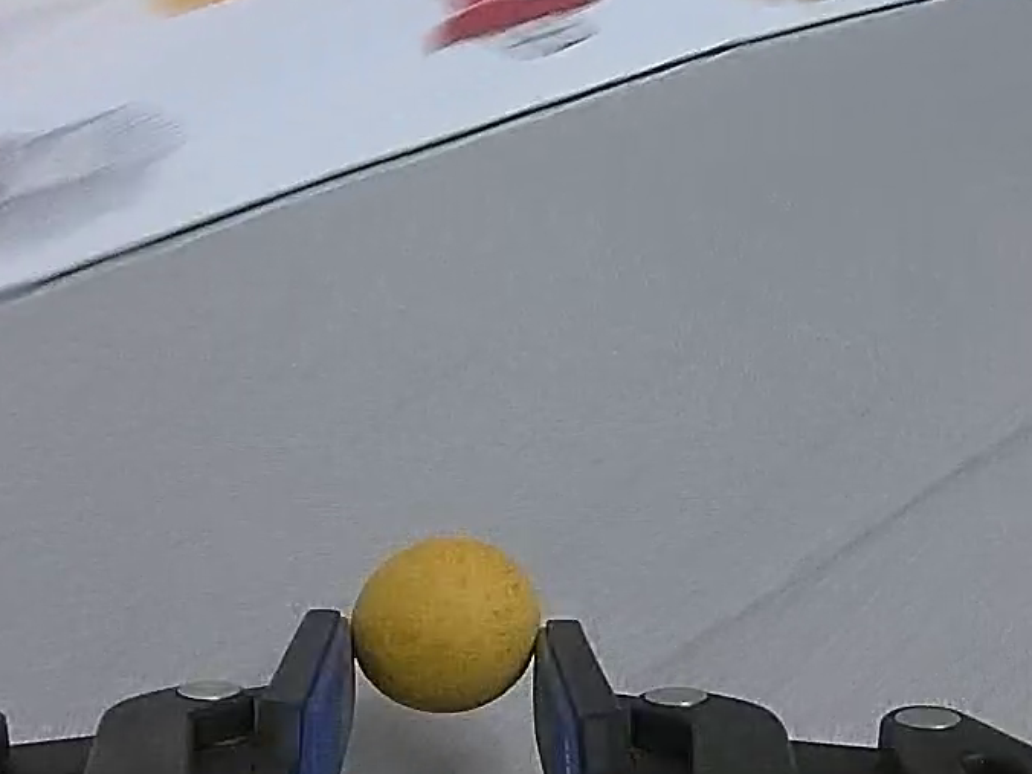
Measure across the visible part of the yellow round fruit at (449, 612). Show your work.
Real size ≈ 2.4 cm
Edges: (417, 709), (474, 538)
Size in the image = √((474 - 417)² + (709 - 538)²) = 180 px
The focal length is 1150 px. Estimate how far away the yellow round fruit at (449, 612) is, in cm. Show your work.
Distance = focal length · real size / size in the image = 1150 · 2.4 / 180 = 15.3 cm
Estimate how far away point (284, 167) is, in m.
0.369
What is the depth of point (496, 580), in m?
0.146
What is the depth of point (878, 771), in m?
0.088
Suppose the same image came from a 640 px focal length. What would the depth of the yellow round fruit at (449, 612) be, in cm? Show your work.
Distance = focal length · real size / size in the image = 640 · 2.4 / 180 = 8.5 cm
